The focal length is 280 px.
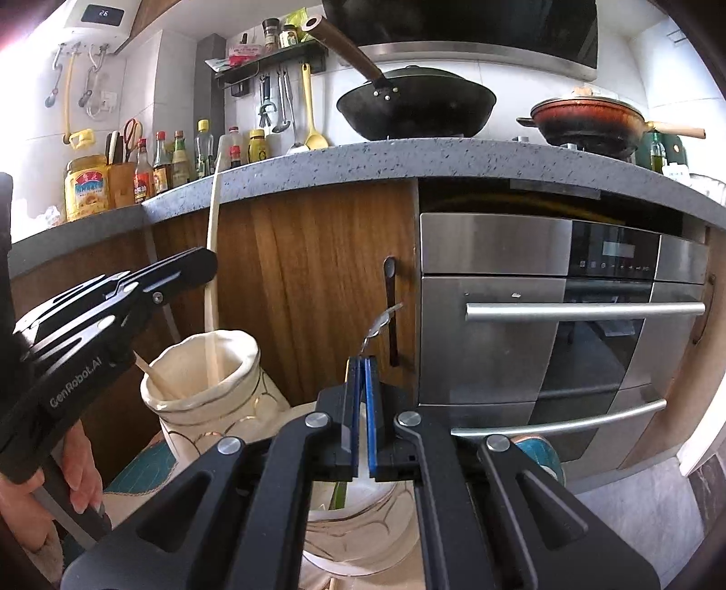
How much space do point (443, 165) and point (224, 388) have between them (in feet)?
0.905

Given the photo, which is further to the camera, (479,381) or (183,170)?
(183,170)

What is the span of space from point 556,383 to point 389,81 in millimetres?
574

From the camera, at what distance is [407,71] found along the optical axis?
38.6 cm

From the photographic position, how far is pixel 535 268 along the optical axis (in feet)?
0.984

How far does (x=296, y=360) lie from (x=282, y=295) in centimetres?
11.2

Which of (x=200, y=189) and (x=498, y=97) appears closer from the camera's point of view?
(x=200, y=189)

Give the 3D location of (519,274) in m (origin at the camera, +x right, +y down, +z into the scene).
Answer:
(0.200, -0.029, 0.308)

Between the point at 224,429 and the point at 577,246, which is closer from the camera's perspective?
the point at 224,429

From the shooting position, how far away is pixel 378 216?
32.3cm

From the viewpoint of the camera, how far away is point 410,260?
335 mm

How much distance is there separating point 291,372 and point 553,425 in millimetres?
450

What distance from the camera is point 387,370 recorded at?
397mm

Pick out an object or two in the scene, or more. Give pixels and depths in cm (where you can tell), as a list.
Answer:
- grey stone counter [409,159]: 26.5 cm
- red pan [590,120]
- steel oven [567,318]: 26.8 cm
- thin metal utensil [379,325]
- jar [204,390]
- black wok [415,107]: 41.8 cm

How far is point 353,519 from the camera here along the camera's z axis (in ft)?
0.322

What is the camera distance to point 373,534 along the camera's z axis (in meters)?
0.103

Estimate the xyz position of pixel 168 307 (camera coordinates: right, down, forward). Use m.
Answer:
(-0.383, 0.019, 0.466)

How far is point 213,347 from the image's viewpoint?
6.88 inches
